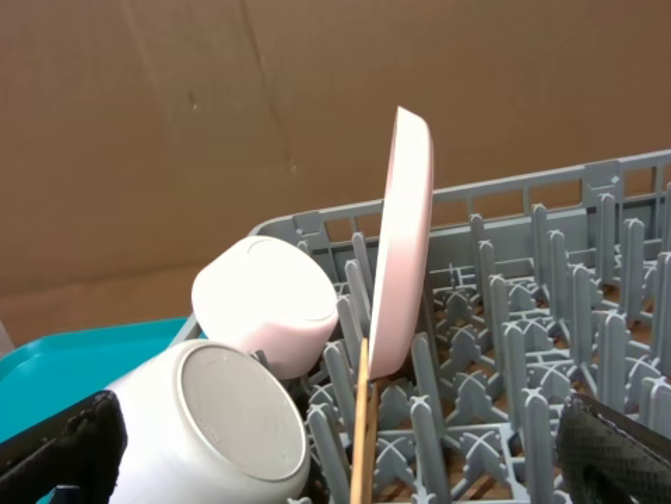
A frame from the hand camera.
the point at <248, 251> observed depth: 35.5 centimetres.
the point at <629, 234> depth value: 32.8 centimetres.
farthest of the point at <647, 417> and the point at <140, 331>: The point at <140, 331>.
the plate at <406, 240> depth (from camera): 23.2 centimetres.
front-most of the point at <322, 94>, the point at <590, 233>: The point at <590, 233>.
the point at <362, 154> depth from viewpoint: 58.3 centimetres.
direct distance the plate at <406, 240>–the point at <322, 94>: 37.8 centimetres.
